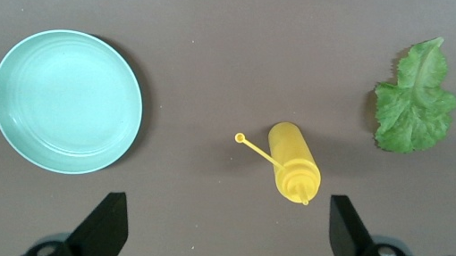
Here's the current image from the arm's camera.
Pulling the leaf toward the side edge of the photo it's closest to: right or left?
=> right
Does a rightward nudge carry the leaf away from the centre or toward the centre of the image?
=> away from the centre
